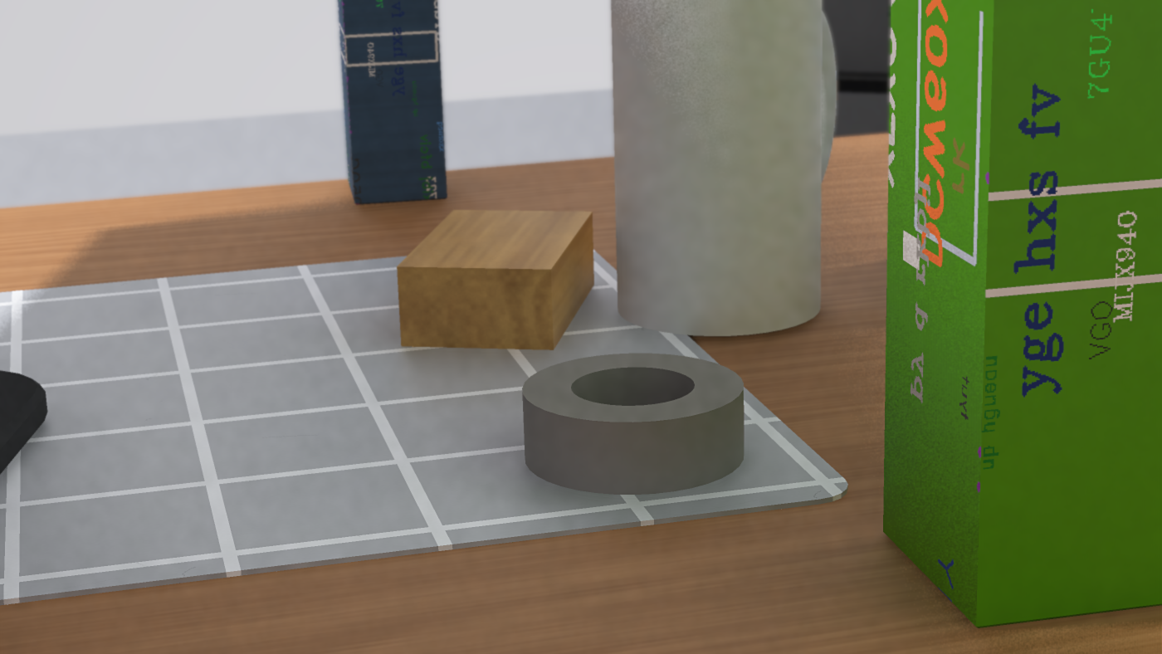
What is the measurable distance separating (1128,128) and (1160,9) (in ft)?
0.078

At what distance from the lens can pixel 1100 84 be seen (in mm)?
406

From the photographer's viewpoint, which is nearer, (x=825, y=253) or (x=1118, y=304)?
(x=1118, y=304)

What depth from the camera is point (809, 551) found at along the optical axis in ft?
1.567

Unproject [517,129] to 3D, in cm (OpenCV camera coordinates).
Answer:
(-15.2, -47.1, 493.3)

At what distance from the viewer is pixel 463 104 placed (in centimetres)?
528.4

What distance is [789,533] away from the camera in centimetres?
48.8

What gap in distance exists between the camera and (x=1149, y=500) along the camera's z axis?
0.435 meters

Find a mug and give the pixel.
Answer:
[720, 162]

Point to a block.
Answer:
[496,280]

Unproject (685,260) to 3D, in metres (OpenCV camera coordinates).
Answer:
(0.032, -0.021, 0.635)

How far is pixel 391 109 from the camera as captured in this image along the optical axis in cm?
82.5

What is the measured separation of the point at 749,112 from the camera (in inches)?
24.45

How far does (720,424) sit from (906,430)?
6.5 cm

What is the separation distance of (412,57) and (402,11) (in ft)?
0.062

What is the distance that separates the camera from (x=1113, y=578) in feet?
1.438

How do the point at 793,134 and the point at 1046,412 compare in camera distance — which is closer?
the point at 1046,412

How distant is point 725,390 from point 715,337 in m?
0.116

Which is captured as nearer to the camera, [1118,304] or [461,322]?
[1118,304]
